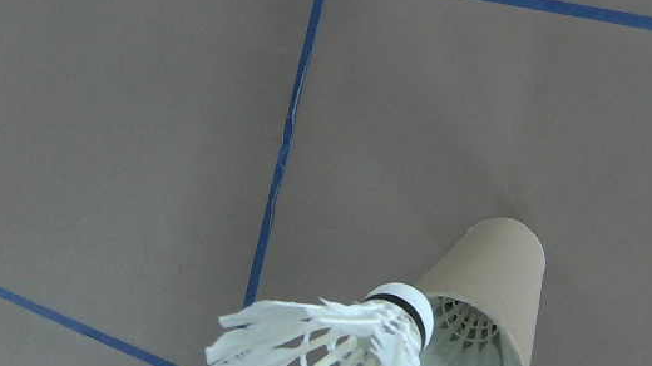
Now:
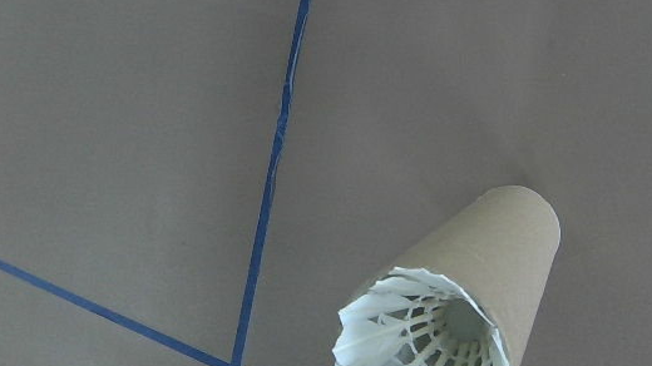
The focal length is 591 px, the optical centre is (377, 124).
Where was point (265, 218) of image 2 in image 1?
[263, 245]
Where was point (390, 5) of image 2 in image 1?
[390, 48]
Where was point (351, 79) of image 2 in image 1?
[351, 115]
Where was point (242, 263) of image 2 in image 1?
[239, 288]
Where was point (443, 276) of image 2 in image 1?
moved
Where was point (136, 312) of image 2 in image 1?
[128, 335]
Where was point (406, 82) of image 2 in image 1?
[404, 119]
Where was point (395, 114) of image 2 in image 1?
[392, 149]
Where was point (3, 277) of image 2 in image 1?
out of view
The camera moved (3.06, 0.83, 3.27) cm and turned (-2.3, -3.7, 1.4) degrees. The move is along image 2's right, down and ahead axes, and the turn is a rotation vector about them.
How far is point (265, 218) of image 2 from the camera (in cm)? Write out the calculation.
Same point in image 1: (263, 245)
Lens distortion: small
Corrected for the turn = (263, 245) rotated by (2.3, 3.7, -1.4) degrees = (305, 222)
Disparity in x = 305 - 265 = 40 px
Pixels from centre = 305 - 377 = -72 px
Depth = (focal length × move right - pixels from centre × move ahead) / disparity = (591 × 3.06 - (-72) × 3.27) / 40 = (1808.46 - (-235.44)) / 40 = 2043.9 / 40 = 51.1 cm
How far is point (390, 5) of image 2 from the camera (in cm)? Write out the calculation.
Same point in image 1: (390, 48)
Lens distortion: small
Corrected for the turn = (390, 48) rotated by (2.3, 3.7, -1.4) degrees = (426, 23)
Disparity in x = 426 - 390 = 36 px
Pixels from centre = 426 - 377 = 49 px
Depth = (focal length × move right - pixels from centre × move ahead) / disparity = (591 × 3.06 - 49 × 3.27) / 36 = (1808.46 - 160.23) / 36 = 1648.23 / 36 = 45.8 cm
